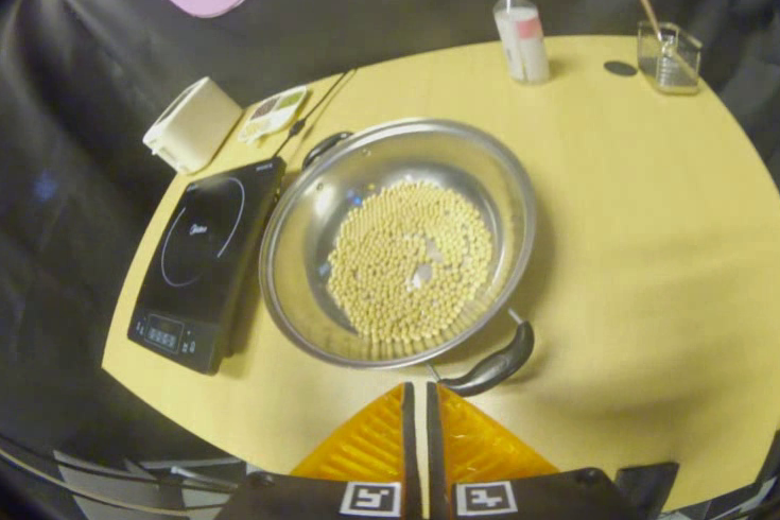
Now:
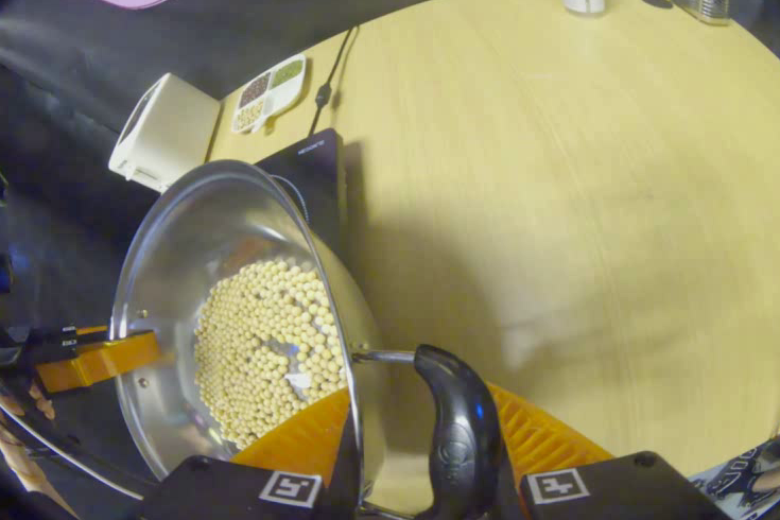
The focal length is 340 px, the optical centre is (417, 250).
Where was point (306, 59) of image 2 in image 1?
[306, 92]
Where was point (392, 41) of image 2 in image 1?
[367, 90]
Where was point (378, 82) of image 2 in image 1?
[337, 124]
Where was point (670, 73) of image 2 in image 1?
[569, 143]
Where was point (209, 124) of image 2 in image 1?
[227, 127]
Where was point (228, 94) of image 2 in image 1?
[249, 106]
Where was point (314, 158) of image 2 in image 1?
[258, 177]
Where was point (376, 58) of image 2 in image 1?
[348, 103]
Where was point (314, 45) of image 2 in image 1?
[317, 80]
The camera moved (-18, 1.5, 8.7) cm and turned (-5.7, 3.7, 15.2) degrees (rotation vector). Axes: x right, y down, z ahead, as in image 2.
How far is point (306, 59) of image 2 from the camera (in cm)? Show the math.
Match in image 1: (306, 92)
Lens distortion: too large to triangulate
Depth ≈ 48.3 cm
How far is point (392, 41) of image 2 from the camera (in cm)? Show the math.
Match in image 1: (367, 90)
Lens distortion: too large to triangulate
Depth ≈ 43.0 cm
